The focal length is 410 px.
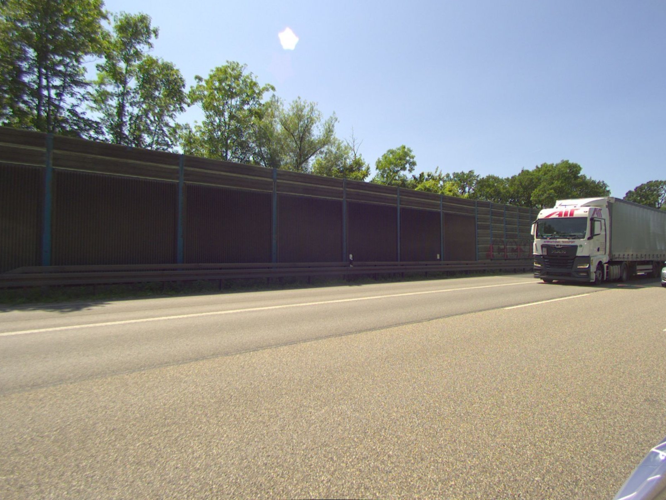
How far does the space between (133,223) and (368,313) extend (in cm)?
902

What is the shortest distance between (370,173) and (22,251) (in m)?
23.6

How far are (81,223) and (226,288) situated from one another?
4985 mm

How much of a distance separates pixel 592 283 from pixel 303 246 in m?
13.1

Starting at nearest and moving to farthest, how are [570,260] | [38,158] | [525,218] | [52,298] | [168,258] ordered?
[52,298] < [38,158] < [168,258] < [570,260] < [525,218]

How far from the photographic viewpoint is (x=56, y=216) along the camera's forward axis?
1256 cm

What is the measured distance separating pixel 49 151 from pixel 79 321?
7.00m

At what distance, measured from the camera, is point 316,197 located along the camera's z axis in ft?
62.4

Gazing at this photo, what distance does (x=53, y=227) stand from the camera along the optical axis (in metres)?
12.5

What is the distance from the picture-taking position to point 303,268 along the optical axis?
18.4 m

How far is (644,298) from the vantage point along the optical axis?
42.8ft

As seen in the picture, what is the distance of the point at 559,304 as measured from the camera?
37.4 feet

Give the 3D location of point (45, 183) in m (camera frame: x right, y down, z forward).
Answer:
(-8.67, -1.92, 12.43)

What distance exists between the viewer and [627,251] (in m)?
20.6

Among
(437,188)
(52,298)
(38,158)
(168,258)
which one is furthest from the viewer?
(437,188)

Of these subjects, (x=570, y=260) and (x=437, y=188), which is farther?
(x=437, y=188)

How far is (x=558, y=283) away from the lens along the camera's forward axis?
1830 cm

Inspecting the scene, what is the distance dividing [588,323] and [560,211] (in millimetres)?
12332

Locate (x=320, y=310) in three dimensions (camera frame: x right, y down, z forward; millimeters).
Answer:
(-297, 1400, 9956)

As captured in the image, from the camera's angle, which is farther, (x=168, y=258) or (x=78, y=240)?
(x=168, y=258)

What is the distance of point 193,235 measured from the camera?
50.1 ft

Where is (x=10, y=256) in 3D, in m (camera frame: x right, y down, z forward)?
(-9.21, 0.17, 11.80)

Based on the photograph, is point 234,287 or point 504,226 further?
point 504,226
